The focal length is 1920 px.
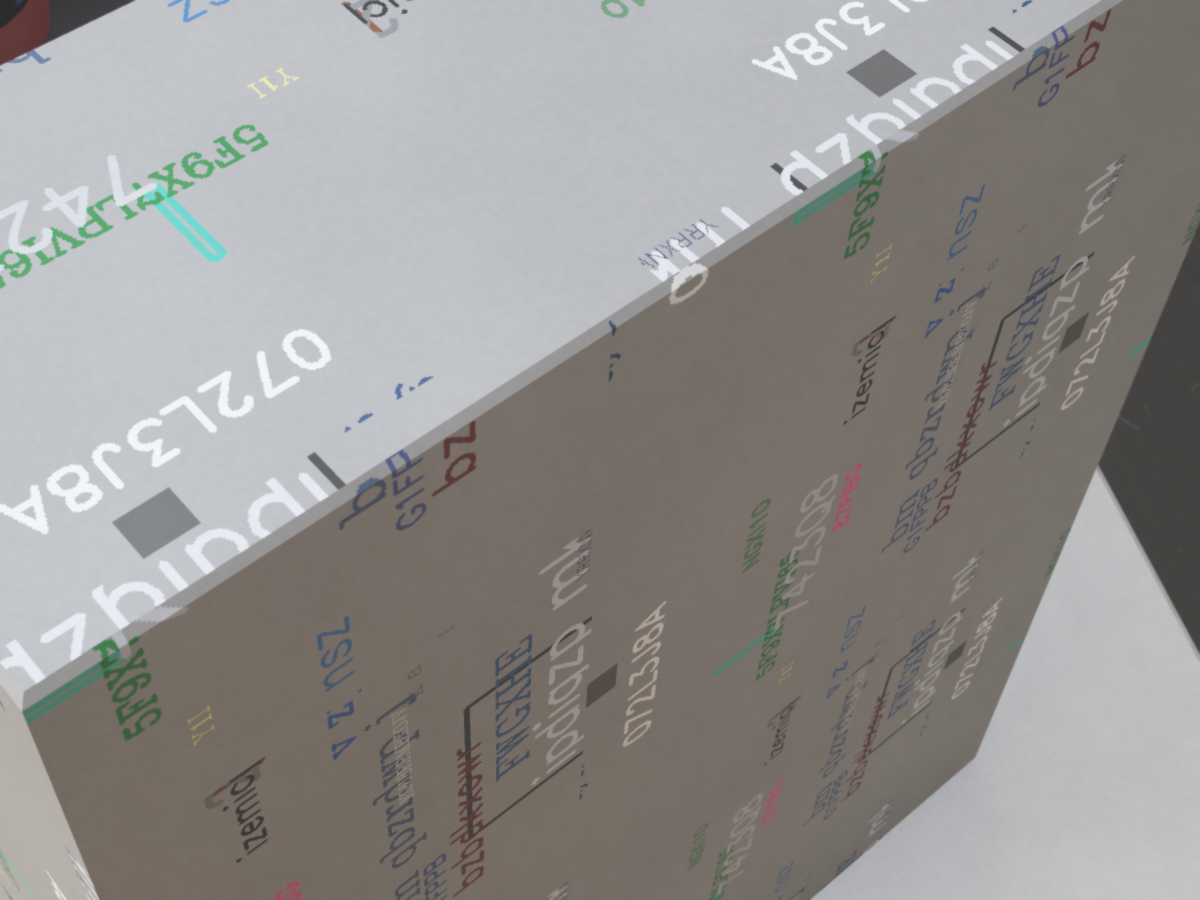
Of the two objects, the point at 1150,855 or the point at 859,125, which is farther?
the point at 1150,855

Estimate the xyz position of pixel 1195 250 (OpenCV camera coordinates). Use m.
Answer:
(0.235, -0.079, 0.757)

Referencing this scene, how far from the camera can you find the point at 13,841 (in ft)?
0.631

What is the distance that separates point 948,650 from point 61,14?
0.292 meters

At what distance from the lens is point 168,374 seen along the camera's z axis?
15.1 centimetres

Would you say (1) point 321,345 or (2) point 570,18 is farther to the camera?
(2) point 570,18

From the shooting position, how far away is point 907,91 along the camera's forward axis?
173 millimetres

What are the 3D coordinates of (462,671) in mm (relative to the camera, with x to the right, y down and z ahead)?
(-13, 21, 179)

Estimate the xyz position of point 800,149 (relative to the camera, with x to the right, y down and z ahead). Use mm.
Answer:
(18, -26, 168)

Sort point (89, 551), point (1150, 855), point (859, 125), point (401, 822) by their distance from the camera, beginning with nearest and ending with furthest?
point (89, 551) < point (859, 125) < point (401, 822) < point (1150, 855)

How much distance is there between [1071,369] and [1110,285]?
1.5cm

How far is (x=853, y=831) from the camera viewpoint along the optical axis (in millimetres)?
330

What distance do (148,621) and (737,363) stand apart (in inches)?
2.48

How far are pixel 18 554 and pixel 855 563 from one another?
123 millimetres

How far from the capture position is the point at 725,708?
23.9cm

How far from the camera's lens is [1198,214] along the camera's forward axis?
242 millimetres

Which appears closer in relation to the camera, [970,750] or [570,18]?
[570,18]

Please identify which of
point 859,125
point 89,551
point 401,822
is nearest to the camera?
point 89,551

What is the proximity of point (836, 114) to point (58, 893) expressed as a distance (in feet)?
0.340

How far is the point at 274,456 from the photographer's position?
0.146m

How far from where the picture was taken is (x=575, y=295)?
157mm

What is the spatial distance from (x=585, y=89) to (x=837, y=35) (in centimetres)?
2.5

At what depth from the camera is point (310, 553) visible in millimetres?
146
